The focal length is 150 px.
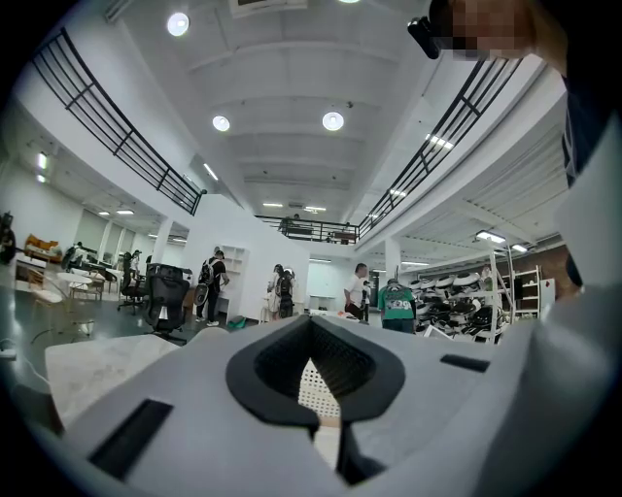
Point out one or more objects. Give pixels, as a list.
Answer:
- basket [316, 380]

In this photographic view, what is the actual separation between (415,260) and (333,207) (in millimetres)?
5337

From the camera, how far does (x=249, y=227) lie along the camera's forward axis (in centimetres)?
387.3

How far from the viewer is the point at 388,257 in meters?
3.050

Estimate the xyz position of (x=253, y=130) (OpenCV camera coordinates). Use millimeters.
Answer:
(-2007, -4094, 4141)

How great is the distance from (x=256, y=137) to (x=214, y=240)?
3.984 m

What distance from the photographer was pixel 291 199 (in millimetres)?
8198

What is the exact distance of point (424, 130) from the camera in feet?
10.417

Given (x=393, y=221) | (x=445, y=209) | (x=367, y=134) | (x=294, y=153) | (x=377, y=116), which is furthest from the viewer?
(x=294, y=153)

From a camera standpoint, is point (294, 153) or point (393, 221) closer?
point (393, 221)

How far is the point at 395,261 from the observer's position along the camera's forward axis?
2.886 metres

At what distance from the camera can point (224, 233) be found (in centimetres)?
375.9

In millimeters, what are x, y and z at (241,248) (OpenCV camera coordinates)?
(-1782, 24, 3581)

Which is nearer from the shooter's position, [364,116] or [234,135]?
[364,116]

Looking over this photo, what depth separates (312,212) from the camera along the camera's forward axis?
355.46 inches

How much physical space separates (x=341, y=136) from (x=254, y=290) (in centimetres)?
558.1

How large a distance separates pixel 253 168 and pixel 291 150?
2.116 m

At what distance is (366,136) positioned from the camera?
4.119 meters
